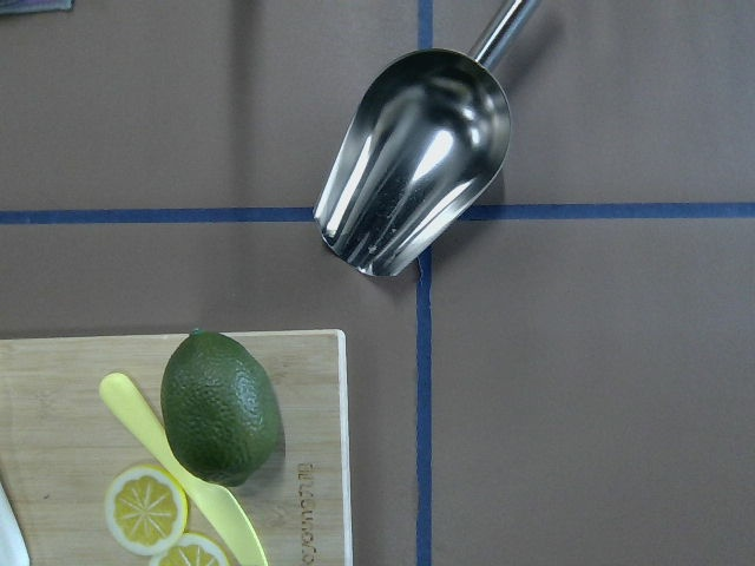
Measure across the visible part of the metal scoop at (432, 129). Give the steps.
Actual size ~ 16.6 cm
Opposite edges: (362, 271), (480, 36)
Size in the image = sqrt((480 - 362)**2 + (271 - 36)**2) = 263 px
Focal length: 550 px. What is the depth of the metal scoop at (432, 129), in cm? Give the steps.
Distance = focal length * actual size / size in the image = 550 * 16.6 / 263 = 34.7 cm
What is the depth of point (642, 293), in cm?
36.2
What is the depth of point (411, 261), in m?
0.357
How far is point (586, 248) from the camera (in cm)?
36.6
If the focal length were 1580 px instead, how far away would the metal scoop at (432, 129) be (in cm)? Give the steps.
Distance = focal length * actual size / size in the image = 1580 * 16.6 / 263 = 99.7 cm
